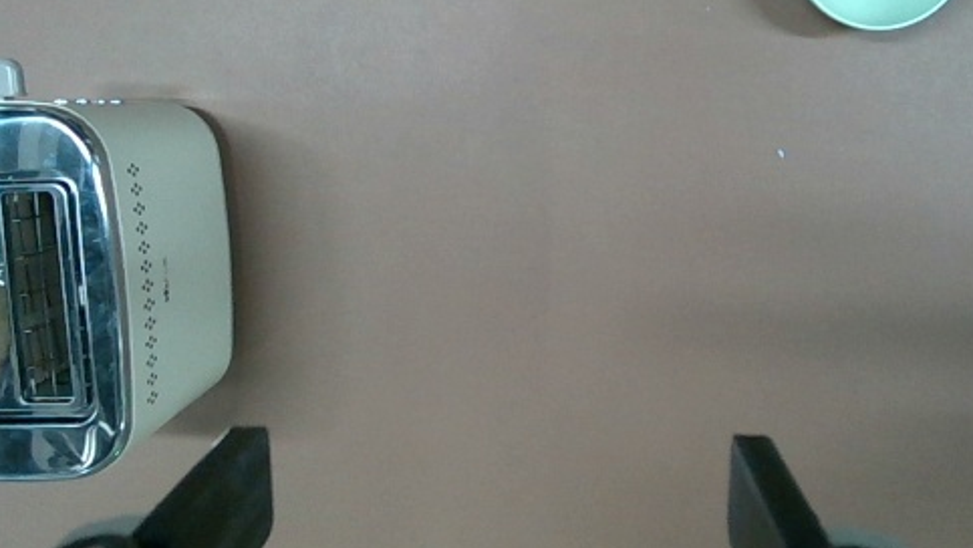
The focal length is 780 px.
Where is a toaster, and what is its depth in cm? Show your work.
Position in the image: (93, 198)
Edges: (58, 100), (75, 477)
Span in pixels = √((75 − 58)² + (477 − 100)²) = 377 px
Physical span ≈ 25.0 cm
Distance from the camera = focal length × physical span / span in pixels = 780 × 25.0 / 377 = 51.7 cm
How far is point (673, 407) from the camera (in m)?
0.671
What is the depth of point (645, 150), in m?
0.650
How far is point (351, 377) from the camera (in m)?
0.680
